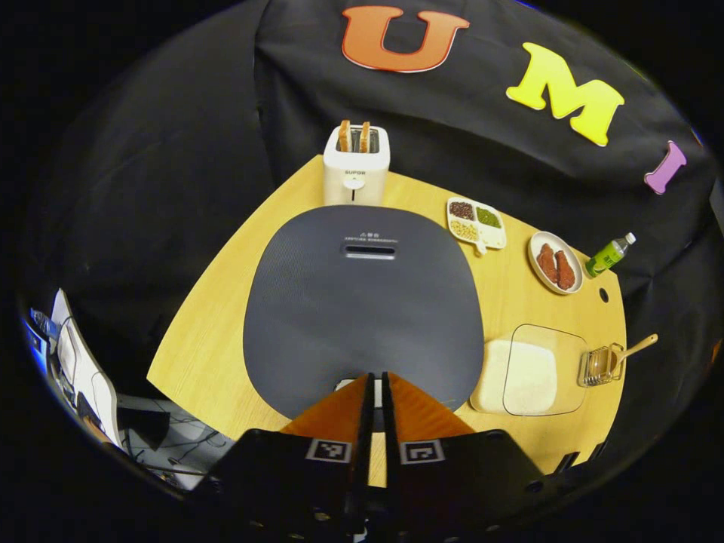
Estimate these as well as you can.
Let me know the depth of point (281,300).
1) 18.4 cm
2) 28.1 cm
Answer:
1)
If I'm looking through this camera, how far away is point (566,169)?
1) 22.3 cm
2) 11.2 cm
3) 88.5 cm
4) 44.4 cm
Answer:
4)
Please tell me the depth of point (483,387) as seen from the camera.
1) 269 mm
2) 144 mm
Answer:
1)
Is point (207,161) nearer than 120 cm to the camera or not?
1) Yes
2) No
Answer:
1)
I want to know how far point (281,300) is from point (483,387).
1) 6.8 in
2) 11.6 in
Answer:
2)
